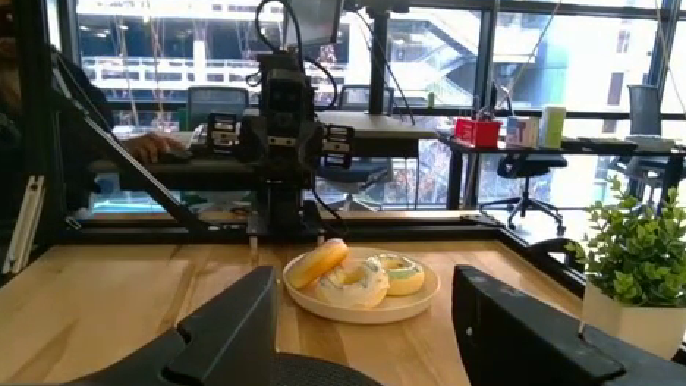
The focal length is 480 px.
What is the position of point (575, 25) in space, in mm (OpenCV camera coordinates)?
(1698, -1222, 3540)

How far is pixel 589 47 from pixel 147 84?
3233 millimetres

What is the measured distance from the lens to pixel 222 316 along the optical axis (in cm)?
7.7

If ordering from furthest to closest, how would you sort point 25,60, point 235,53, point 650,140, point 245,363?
point 235,53 > point 650,140 > point 25,60 > point 245,363

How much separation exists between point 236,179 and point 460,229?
492mm

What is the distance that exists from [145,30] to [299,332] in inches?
130.03

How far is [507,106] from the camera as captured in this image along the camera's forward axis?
11.639 ft

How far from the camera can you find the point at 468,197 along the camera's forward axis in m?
3.280

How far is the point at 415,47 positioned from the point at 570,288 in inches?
122.14

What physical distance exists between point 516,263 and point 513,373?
685 mm

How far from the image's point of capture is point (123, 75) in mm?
3301

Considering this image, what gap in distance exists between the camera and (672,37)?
3.595 metres

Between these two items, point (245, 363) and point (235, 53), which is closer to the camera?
point (245, 363)

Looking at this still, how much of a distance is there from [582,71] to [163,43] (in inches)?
120.22

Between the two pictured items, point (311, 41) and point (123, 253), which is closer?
point (123, 253)

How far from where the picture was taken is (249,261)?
0.678 m

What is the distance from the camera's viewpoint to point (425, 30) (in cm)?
347.2

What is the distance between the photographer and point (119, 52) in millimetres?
3268

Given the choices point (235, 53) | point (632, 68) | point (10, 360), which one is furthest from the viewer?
point (632, 68)

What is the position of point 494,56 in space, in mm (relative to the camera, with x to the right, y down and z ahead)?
(1110, -999, 3538)

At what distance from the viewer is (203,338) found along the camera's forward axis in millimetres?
69

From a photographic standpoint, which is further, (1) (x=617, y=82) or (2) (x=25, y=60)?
(1) (x=617, y=82)

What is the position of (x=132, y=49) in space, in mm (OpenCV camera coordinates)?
(-1470, -1002, 3266)
